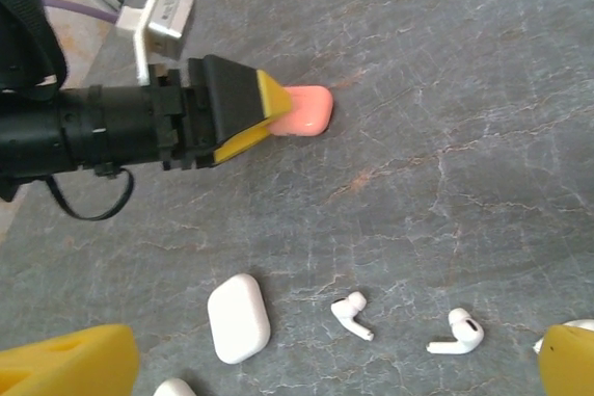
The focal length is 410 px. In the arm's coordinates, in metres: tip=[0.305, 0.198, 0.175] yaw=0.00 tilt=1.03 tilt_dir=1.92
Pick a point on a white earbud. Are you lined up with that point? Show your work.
White earbud: at (469, 334)
Where the gripper would land if lowered vertically: (484, 378)
Error right in the image ~ -0.002 m
Error up in the image ~ 0.021 m
Image right, in the arm's axes = (cos(yaw), sin(yaw)) = (cos(0.00), sin(0.00)) = (1.000, 0.000)
Image up, in the arm's axes = (-sin(yaw), cos(yaw)) = (0.000, 1.000)
Move = error right * image right + error up * image up = -0.002 * (1.000, 0.000) + 0.021 * (0.000, 1.000) = (-0.002, 0.021) m
Goal = tip + move = (0.305, 0.198) + (-0.002, 0.021) = (0.303, 0.219) m
Distance to move = sqrt((-0.002)**2 + 0.021**2) = 0.021 m
Lined up (within 0.02 m)? 0.021 >= 0.02, so no
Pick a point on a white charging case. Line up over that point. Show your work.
White charging case: at (236, 308)
Where the gripper would land if lowered vertically: (484, 378)
Error right in the image ~ -0.161 m
Error up in the image ~ 0.049 m
Image right, in the arm's axes = (cos(yaw), sin(yaw)) = (cos(0.00), sin(0.00)) = (1.000, 0.000)
Image up, in the arm's axes = (-sin(yaw), cos(yaw)) = (0.000, 1.000)
Move = error right * image right + error up * image up = -0.161 * (1.000, 0.000) + 0.049 * (0.000, 1.000) = (-0.161, 0.049) m
Goal = tip + move = (0.305, 0.198) + (-0.161, 0.049) = (0.144, 0.247) m
Distance to move = sqrt((-0.161)**2 + 0.049**2) = 0.168 m
Lined up before the move (within 0.02 m)? 0.168 >= 0.02, so no
